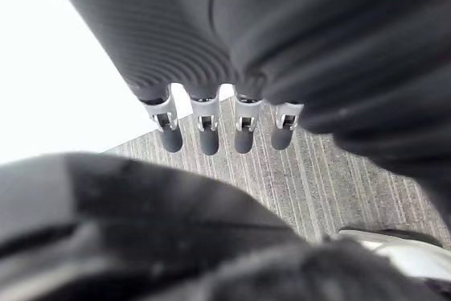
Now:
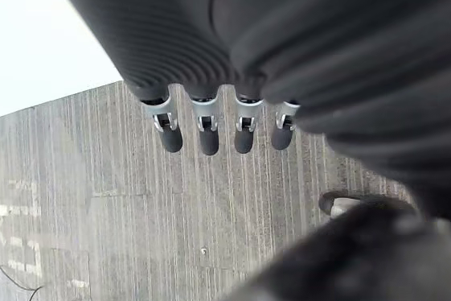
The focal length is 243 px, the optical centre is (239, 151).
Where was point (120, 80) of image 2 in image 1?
[129, 139]
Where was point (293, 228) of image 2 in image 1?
hidden
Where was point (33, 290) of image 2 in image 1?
out of view
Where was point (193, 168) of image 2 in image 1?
hidden
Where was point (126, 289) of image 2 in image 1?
out of view
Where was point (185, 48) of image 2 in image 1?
on the gripper
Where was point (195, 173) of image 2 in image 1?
hidden
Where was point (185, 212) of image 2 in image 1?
hidden
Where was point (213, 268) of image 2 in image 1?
out of view
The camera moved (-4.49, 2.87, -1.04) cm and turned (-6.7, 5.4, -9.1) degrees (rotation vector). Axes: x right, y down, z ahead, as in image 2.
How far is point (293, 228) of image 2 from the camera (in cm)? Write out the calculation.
Same point in image 1: hidden, so can't triangulate
Depth: about 57.5 cm
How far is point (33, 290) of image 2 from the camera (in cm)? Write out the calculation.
Same point in image 1: out of view, so can't triangulate
Depth: about 99.2 cm
